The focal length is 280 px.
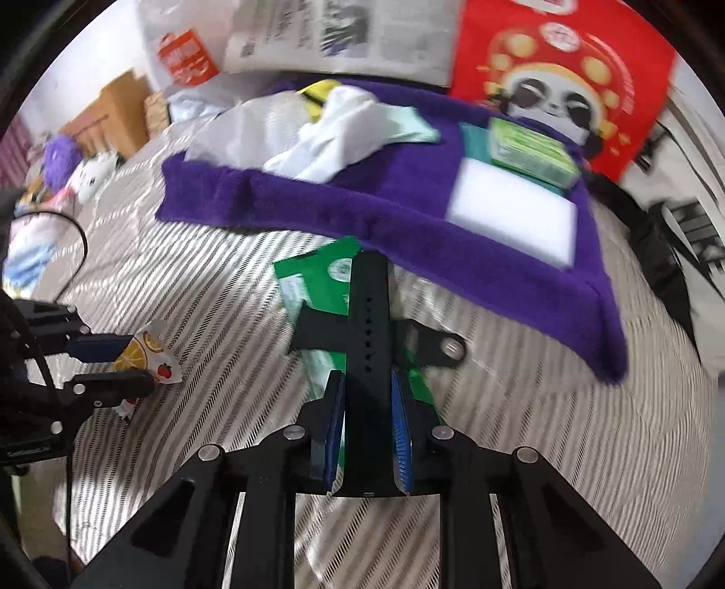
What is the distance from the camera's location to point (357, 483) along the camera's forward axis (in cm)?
10.5

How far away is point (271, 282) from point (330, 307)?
0.043 m

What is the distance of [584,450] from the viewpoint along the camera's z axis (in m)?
0.112

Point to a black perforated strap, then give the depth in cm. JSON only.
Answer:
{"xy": [369, 308], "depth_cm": 13.5}

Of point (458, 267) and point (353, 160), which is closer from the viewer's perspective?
point (458, 267)

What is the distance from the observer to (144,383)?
4.52 inches

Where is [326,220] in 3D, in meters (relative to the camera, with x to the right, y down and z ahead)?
(-0.025, -0.053, 0.162)

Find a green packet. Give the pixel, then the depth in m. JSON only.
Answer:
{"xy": [326, 281], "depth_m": 0.158}

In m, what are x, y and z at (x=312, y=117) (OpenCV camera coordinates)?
(-0.053, -0.181, 0.216)

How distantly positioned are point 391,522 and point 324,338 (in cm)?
9.9

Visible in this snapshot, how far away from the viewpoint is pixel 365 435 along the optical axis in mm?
113

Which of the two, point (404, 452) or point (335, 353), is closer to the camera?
point (404, 452)

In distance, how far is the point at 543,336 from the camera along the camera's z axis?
0.145m

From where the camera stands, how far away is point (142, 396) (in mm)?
115

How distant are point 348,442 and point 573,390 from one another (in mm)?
134

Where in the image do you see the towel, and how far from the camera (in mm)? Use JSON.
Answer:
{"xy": [408, 227], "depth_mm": 142}

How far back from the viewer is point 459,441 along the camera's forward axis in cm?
7.5

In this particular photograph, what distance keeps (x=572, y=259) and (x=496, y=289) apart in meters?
0.056

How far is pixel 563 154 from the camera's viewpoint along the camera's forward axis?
0.165m

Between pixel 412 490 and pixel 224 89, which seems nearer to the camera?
pixel 412 490
